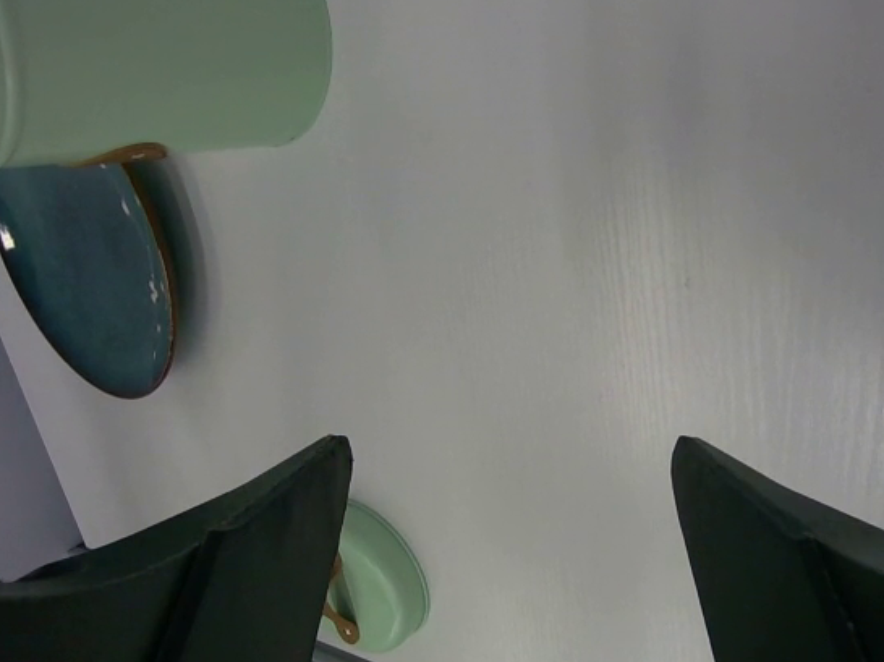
> What forward advance puts the fingertips level with the box at pixel (156, 63)?
~15.5 centimetres
